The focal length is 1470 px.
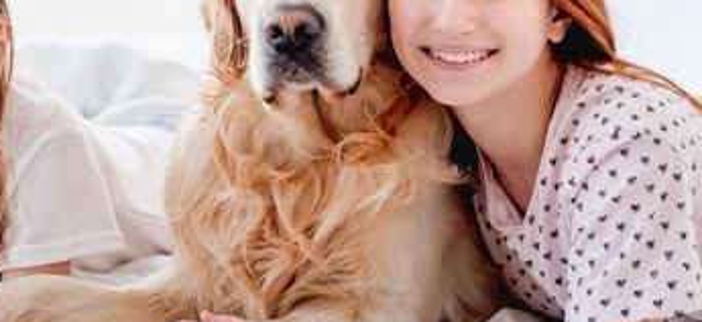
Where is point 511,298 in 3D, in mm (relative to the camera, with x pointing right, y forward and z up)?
(199, 1852, -171)

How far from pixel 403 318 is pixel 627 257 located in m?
0.34

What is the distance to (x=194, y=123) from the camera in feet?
5.83

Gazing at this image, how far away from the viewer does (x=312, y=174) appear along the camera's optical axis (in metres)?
1.70

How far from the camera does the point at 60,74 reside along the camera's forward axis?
2.75 metres

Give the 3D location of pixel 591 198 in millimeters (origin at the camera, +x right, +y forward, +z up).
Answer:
(238, 1488, -37)

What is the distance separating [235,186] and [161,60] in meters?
1.09

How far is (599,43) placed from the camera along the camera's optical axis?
1618 millimetres

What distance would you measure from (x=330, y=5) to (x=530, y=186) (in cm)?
31

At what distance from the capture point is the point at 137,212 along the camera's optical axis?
2.03 meters

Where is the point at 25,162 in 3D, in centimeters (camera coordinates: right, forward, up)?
(-40, 178, 0)

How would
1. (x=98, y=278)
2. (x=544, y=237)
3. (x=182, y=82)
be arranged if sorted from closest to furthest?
(x=544, y=237), (x=98, y=278), (x=182, y=82)

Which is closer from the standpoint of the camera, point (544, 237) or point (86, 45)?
point (544, 237)

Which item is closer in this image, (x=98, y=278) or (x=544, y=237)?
(x=544, y=237)

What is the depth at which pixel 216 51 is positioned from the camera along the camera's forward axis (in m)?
1.73

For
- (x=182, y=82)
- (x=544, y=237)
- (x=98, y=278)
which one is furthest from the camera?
(x=182, y=82)

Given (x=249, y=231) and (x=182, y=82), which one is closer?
(x=249, y=231)

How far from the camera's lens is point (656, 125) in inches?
58.9

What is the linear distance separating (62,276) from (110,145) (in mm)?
345

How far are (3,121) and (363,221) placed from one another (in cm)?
48

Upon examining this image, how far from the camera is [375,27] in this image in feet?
5.34

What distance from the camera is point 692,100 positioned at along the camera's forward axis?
5.56 ft

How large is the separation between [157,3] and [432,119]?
2.62 meters
